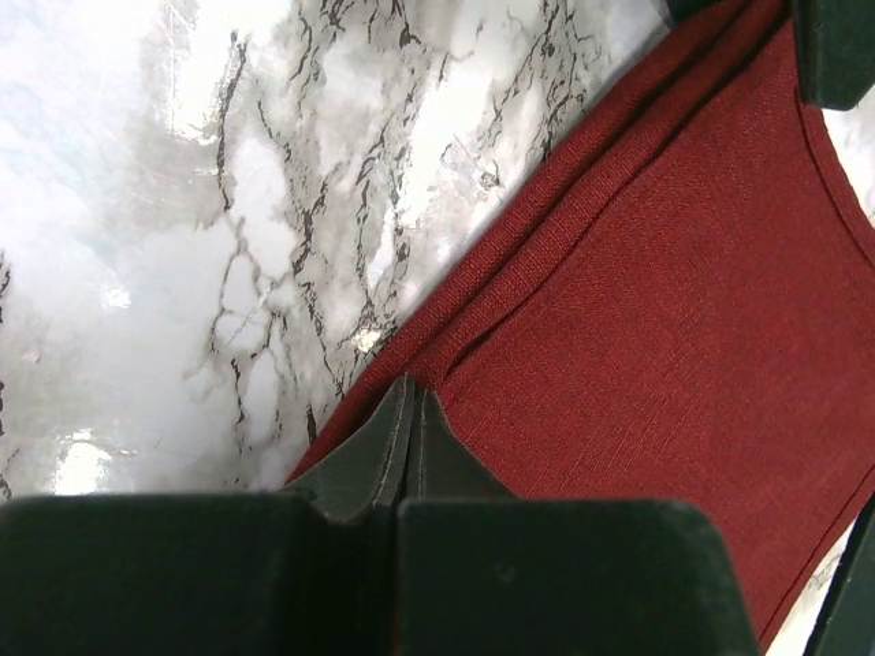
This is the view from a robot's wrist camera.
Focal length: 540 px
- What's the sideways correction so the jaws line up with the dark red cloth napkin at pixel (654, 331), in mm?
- That's 82mm right.
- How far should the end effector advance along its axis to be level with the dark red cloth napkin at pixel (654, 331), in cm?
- The dark red cloth napkin at pixel (654, 331) is 4.1cm ahead.
